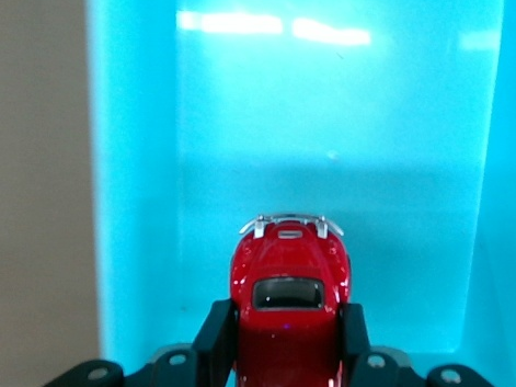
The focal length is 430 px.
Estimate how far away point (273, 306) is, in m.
0.140
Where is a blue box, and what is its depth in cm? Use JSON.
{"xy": [389, 72], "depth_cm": 29.3}
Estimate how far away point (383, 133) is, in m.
0.300
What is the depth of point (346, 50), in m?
0.290
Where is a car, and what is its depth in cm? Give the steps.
Position in the image: (289, 270)
Edges: (238, 324), (339, 324)
Size in the image = 339 − 238 = 101 px
True size ≈ 3.4 cm
Depth = focal length × true size / size in the image = 430 × 3.4 / 101 = 14.5 cm
